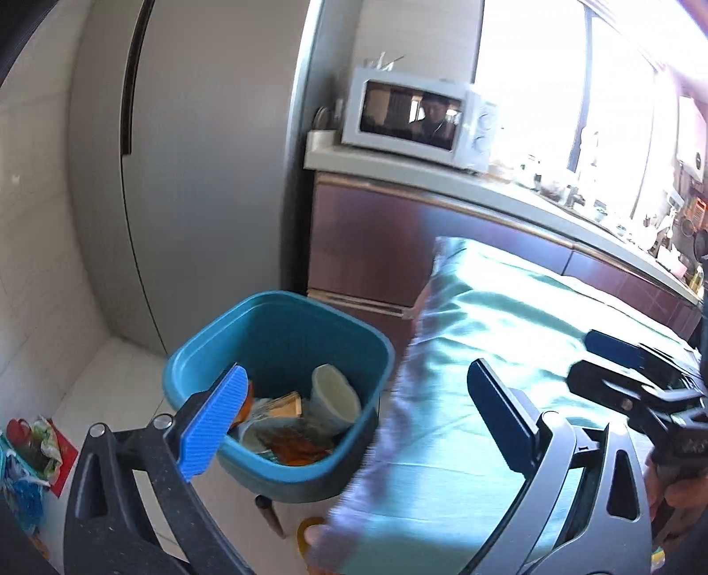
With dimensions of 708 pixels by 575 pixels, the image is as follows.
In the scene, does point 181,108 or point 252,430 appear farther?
point 181,108

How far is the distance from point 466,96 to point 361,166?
39.7cm

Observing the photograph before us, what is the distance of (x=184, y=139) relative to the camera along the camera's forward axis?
0.454 metres

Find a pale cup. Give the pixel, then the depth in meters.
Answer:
(334, 398), 0.308 meters

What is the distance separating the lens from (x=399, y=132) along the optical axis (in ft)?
2.256

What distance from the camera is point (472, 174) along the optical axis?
0.734 metres

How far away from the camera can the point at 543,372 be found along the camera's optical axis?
7.92 inches

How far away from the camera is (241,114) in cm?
42.9

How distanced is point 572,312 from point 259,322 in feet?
1.442

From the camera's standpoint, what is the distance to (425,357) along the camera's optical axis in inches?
8.51

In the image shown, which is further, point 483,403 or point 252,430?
point 252,430

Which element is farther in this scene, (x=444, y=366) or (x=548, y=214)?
(x=548, y=214)

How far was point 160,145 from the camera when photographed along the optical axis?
1.508 ft

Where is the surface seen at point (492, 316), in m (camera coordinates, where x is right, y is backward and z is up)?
(0.144, -0.264, -0.032)

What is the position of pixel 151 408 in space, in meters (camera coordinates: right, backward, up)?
(-0.756, -0.713, -0.452)

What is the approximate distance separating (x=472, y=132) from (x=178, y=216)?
32.22 inches

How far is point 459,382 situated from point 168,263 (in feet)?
2.519

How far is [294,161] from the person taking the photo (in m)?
0.525
